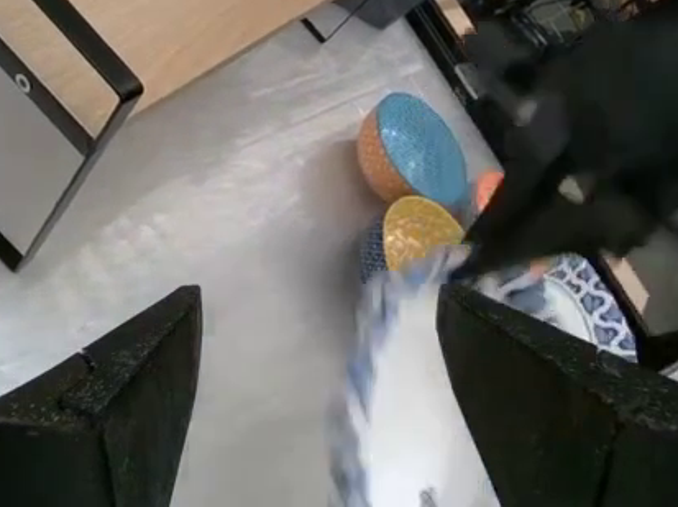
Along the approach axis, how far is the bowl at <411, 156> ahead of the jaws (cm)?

approx. 41.0 centimetres

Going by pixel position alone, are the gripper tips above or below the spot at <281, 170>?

below

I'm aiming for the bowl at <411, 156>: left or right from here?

right

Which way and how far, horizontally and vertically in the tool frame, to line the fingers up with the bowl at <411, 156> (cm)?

right 12.3 centimetres, down 6.5 centimetres

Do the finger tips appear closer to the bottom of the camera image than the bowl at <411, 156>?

yes

